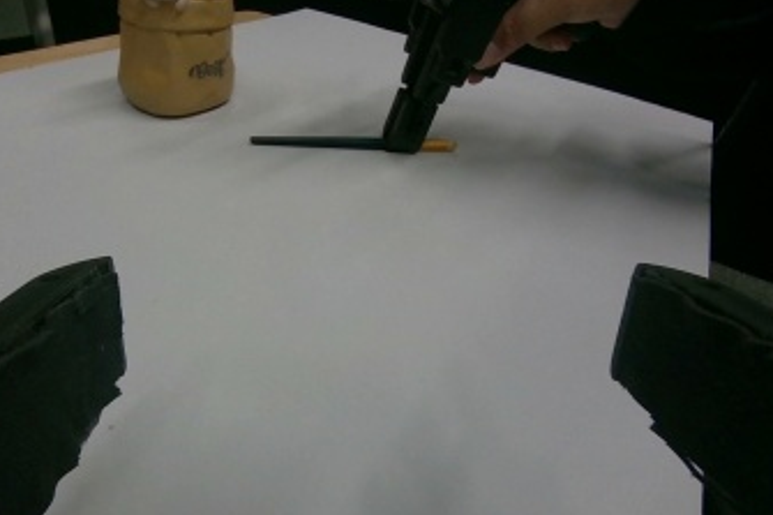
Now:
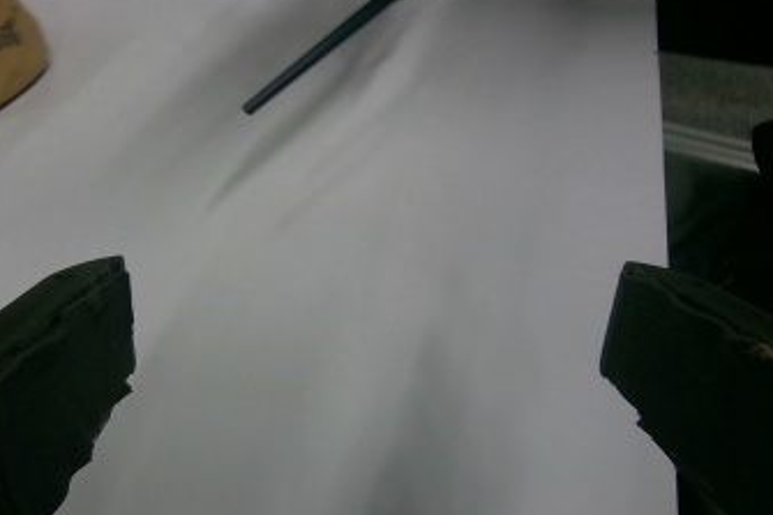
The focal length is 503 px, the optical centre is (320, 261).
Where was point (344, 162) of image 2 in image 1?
[446, 206]
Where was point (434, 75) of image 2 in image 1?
[524, 172]
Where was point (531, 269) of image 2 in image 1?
[591, 303]
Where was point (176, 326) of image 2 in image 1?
[303, 267]
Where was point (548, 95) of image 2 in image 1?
[614, 205]
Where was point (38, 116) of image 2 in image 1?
[216, 126]
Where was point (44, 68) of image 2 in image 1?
[226, 101]
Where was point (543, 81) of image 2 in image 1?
[612, 196]
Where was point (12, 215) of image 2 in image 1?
[189, 176]
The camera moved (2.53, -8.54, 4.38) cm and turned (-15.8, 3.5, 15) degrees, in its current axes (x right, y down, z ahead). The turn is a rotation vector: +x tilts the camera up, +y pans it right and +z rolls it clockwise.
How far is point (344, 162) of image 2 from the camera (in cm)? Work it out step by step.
In image 1: (446, 206)
Lens distortion: small
Without the rotation = (446, 206) rotated by (15.8, -3.5, -15) degrees = (384, 31)
Disparity in y = 31 - 162 = -131 px
Pixels from centre = 31 - 261 = -230 px
Depth = (focal length · move down - pixels from centre · move ahead) / disparity = (503 · (-8.54) - (-230) · 4.38) / (-131) = (-4295.62 - (-1007.4)) / (-131) = -3288.22 / (-131) = 25.1 cm
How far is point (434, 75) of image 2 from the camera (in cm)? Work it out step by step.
In image 1: (524, 172)
Lens distortion: small
Without the rotation = (524, 172) rotated by (15.8, -3.5, -15) degrees = (458, -30)
Disparity in y = -30 - 75 = -105 px
Pixels from centre = -30 - 261 = -291 px
Depth = (focal length · move down - pixels from centre · move ahead) / disparity = (503 · (-8.54) - (-291) · 4.38) / (-105) = (-4295.62 - (-1274.58)) / (-105) = -3021.04 / (-105) = 28.8 cm
